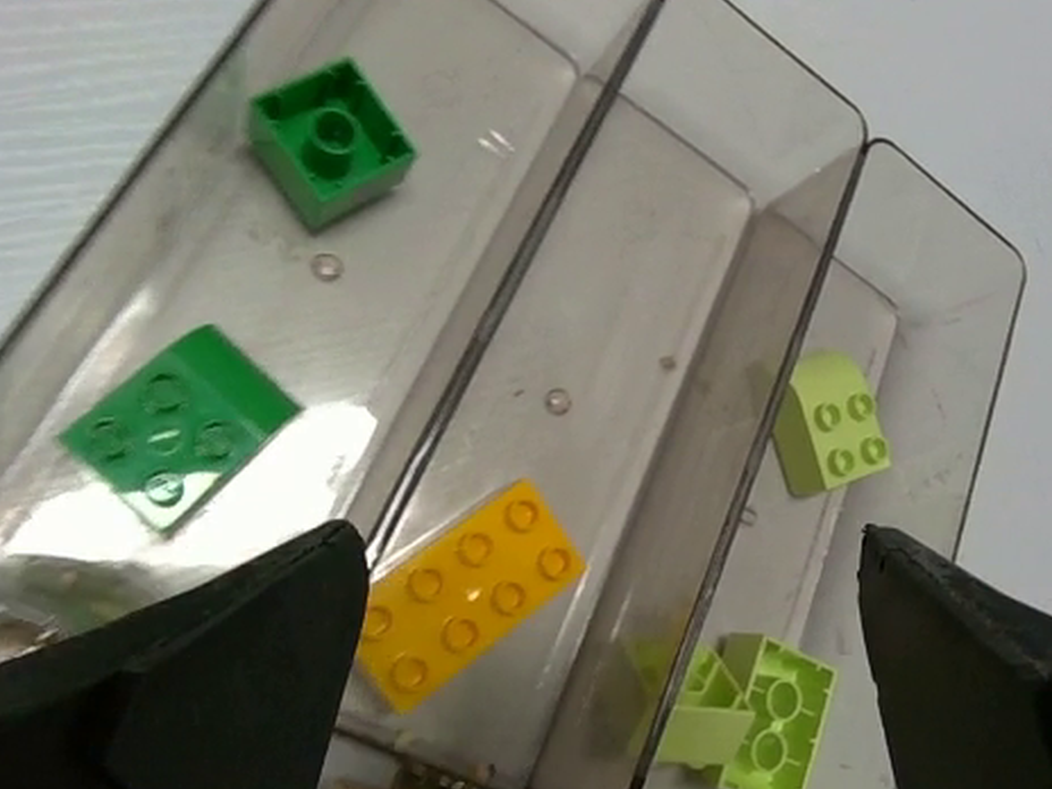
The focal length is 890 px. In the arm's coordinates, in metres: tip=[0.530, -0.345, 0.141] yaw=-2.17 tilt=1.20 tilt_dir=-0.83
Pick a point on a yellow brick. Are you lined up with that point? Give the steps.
Yellow brick: pixel (468, 586)
Spot straight below the gripper: (440, 591)
Offset right in the picture ≈ 0.007 m
Offset up in the picture ≈ 0.001 m
Picture right, in the arm's axes = (cos(yaw), sin(yaw)) = (cos(-2.17), sin(-2.17)) = (-0.564, -0.826)
Picture up, in the arm's axes = (-sin(yaw), cos(yaw)) = (0.826, -0.564)
Move = offset right * picture right + offset up * picture up = 0.007 * (-0.564, -0.826) + 0.001 * (0.826, -0.564) = (-0.003, -0.006) m
New position = tip + move = (0.530, -0.345) + (-0.003, -0.006) = (0.527, -0.351) m
Distance to move = sqrt((-0.003)^2 + (-0.006)^2) = 0.007 m
Lined up (within 0.02 m)? 0.007 < 0.02, so yes
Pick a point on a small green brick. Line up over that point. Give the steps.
Small green brick: pixel (830, 443)
Spot straight below the gripper: (440, 591)
Offset right in the picture ≈ 0.133 m
Offset up in the picture ≈ 0.056 m
Picture right, in the arm's axes = (cos(yaw), sin(yaw)) = (cos(-2.17), sin(-2.17)) = (-0.564, -0.826)
Picture up, in the arm's axes = (-sin(yaw), cos(yaw)) = (0.826, -0.564)
Move = offset right * picture right + offset up * picture up = 0.133 * (-0.564, -0.826) + 0.056 * (0.826, -0.564) = (-0.029, -0.141) m
New position = tip + move = (0.530, -0.345) + (-0.029, -0.141) = (0.501, -0.486) m
Distance to move = sqrt((-0.029)^2 + (-0.141)^2) = 0.144 m
Lined up to begin with (within 0.02 m)? 0.144 >= 0.02, so no
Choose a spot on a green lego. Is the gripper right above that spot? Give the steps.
Green lego: pixel (166, 438)
Spot straight below the gripper: (440, 591)
Offset right in the picture ≈ -0.067 m
Offset up in the picture ≈ 0.031 m
Picture right, in the arm's axes = (cos(yaw), sin(yaw)) = (cos(-2.17), sin(-2.17)) = (-0.564, -0.826)
Picture up, in the arm's axes = (-sin(yaw), cos(yaw)) = (0.826, -0.564)
Move = offset right * picture right + offset up * picture up = -0.067 * (-0.564, -0.826) + 0.031 * (0.826, -0.564) = (0.063, 0.038) m
New position = tip + move = (0.530, -0.345) + (0.063, 0.038) = (0.593, -0.307) m
Distance to move = sqrt(0.063^2 + 0.038^2) = 0.074 m
Lined up (within 0.02 m)? 0.074 >= 0.02, so no
